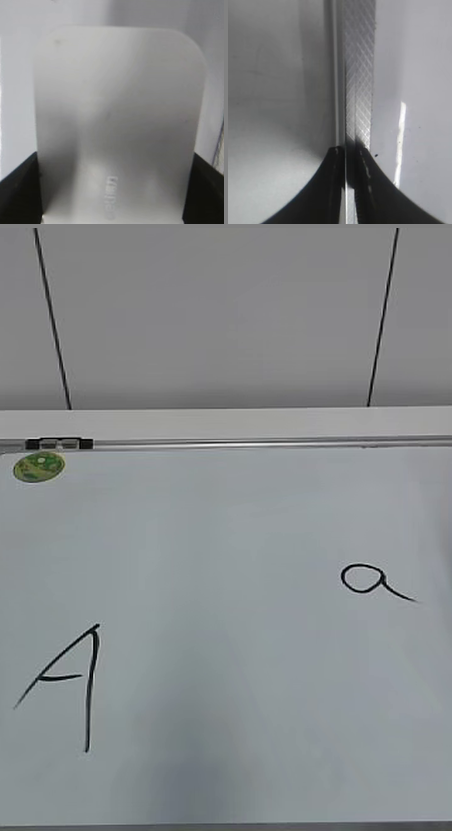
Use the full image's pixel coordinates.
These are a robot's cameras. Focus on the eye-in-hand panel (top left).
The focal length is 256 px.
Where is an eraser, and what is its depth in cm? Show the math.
Location: (118, 127)
Edges: (37, 137), (195, 137)
Size in the image = 195 - 37 = 158 px
Real size ≈ 6.0 cm
Depth = focal length · real size / size in the image = 256 · 6.0 / 158 = 9.7 cm
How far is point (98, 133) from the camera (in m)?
0.10
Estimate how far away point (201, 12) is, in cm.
18.0
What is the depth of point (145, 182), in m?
0.10
